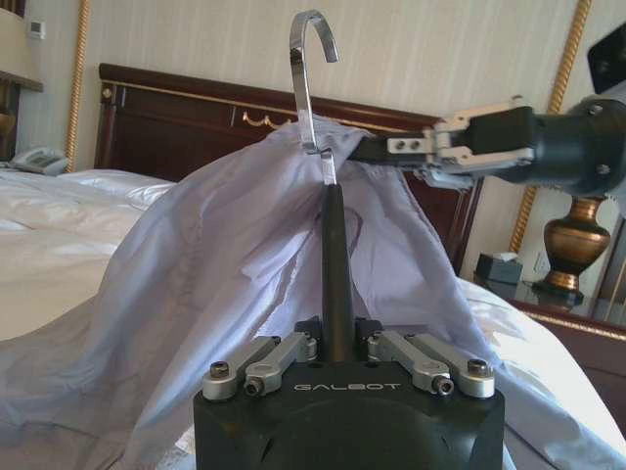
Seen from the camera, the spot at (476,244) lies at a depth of 1715 millimetres.
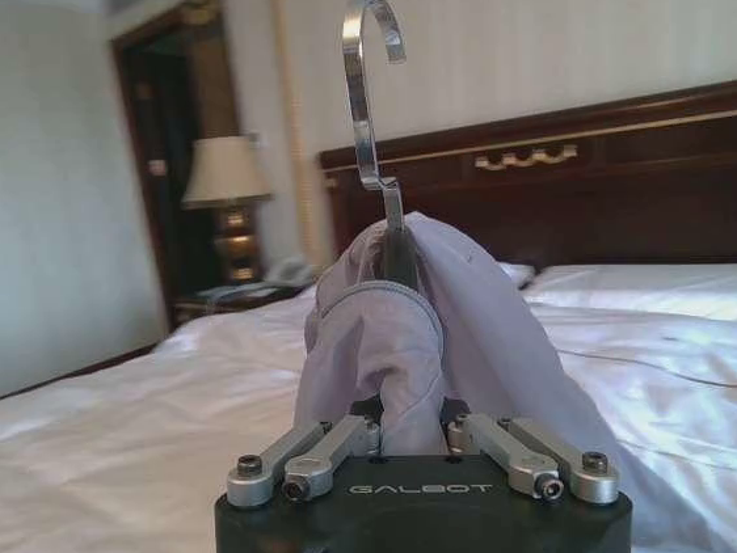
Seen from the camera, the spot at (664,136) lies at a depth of 1589 millimetres.
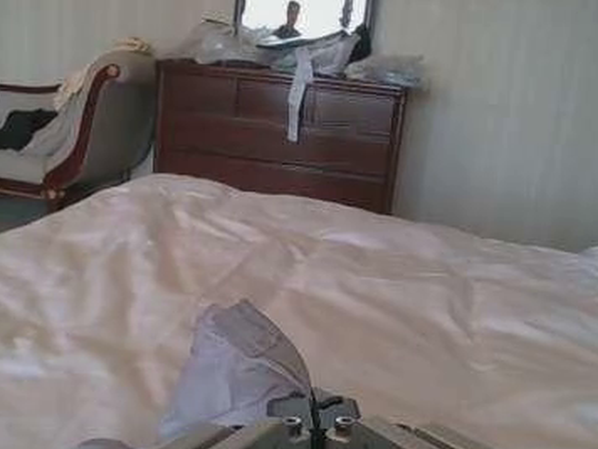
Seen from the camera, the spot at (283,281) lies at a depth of 1023 millimetres.
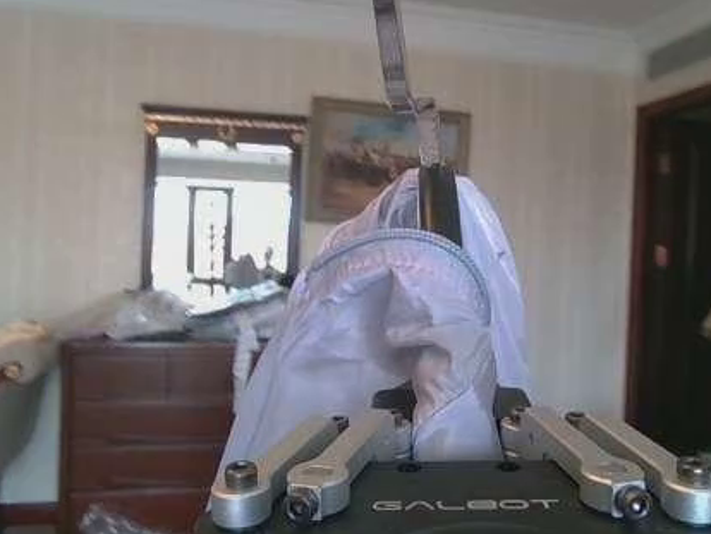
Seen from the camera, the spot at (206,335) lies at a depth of 2878 millimetres.
